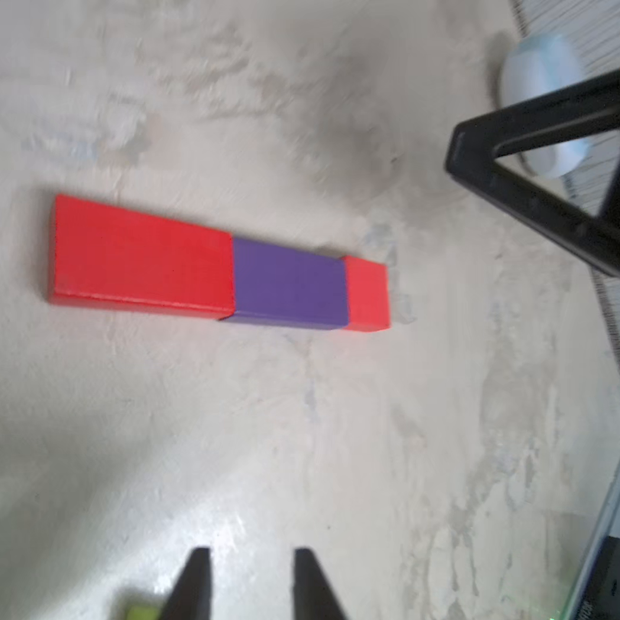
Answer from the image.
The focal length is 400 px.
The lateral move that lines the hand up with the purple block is 12 mm to the right.
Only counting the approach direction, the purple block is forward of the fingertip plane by 88 mm.
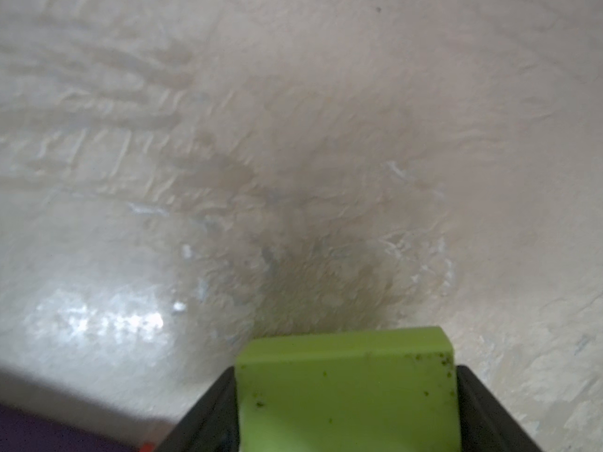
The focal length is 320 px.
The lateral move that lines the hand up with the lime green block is 2 mm to the left.
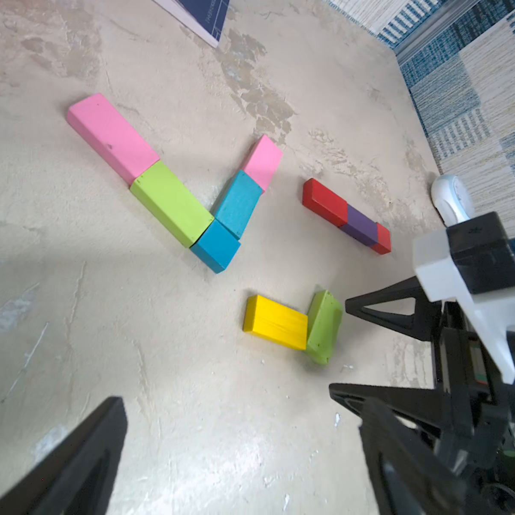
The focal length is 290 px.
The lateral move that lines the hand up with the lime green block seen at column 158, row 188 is 65 mm to the left.
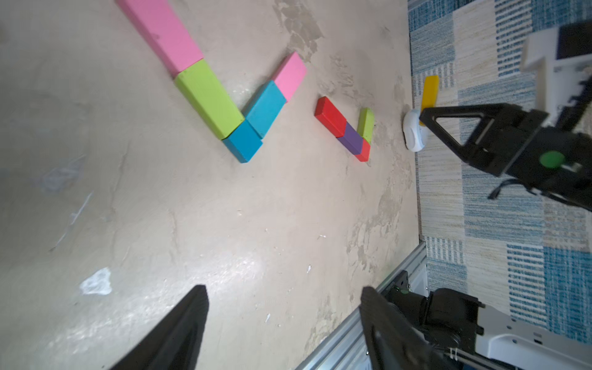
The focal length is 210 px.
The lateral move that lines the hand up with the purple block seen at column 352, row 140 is 110 mm to the right.
